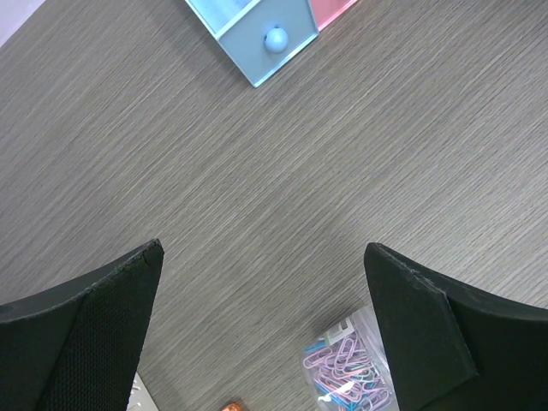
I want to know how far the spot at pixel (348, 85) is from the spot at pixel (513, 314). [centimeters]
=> Around 24.7 centimeters.
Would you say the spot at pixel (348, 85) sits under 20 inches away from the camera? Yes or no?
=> Yes.
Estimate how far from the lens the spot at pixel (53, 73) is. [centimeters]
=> Around 37.8 centimeters.
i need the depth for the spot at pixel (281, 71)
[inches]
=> Around 11.8 inches.
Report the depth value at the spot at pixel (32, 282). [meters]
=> Around 0.335 meters.
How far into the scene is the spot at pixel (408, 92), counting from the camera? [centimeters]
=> Around 26.7 centimeters.
